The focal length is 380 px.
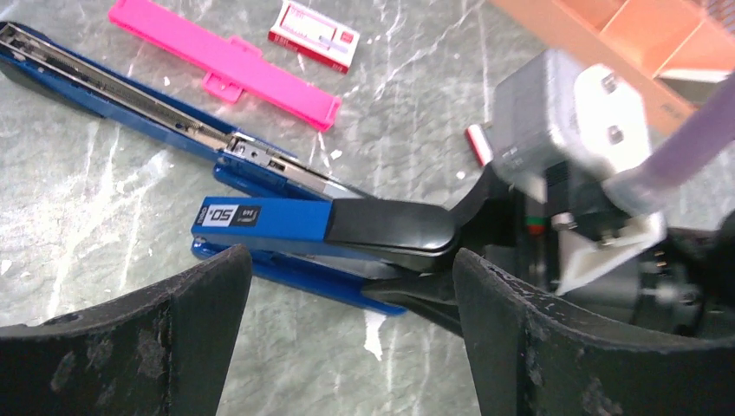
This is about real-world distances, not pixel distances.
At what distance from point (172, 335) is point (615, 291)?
16.3 centimetres

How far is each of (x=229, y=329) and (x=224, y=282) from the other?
1.7cm

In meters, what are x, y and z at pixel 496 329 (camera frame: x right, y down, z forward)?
(0.035, 0.033, 0.102)

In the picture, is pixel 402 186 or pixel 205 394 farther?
pixel 402 186

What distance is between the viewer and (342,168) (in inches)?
11.30

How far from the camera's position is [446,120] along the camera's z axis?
13.37 inches

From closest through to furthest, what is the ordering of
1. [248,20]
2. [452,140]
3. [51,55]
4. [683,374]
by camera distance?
1. [683,374]
2. [51,55]
3. [248,20]
4. [452,140]

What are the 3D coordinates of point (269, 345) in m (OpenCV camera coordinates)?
(-0.060, 0.084, 0.231)

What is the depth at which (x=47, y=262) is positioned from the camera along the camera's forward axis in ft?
0.669

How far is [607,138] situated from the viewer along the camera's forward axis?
0.345 feet

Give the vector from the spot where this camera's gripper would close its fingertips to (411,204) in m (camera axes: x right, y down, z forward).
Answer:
(0.027, -0.020, 0.029)

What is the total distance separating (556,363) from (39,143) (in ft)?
0.930

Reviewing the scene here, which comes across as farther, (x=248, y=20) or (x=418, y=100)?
(x=418, y=100)

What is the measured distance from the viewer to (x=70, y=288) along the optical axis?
0.204 m

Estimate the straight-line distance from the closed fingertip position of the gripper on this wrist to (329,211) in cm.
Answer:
4.0

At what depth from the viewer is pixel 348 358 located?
0.805 ft

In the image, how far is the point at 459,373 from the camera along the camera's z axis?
0.883ft

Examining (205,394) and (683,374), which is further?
(205,394)

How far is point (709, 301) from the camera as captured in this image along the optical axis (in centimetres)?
15.0

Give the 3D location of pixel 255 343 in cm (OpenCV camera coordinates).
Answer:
(-6.8, 8.2, 22.9)

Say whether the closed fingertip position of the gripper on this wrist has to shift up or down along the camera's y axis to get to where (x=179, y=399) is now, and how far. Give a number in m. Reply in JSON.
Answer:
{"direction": "down", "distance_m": 0.031}

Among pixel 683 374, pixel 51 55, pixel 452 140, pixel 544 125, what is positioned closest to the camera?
pixel 683 374

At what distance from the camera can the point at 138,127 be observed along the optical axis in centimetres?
23.0

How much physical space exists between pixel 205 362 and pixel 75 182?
0.179 meters

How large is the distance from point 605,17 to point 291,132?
1.225 feet

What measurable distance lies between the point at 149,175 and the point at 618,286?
0.262m

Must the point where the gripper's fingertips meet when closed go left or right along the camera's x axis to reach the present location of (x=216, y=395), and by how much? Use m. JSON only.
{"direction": "left", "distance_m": 0.041}
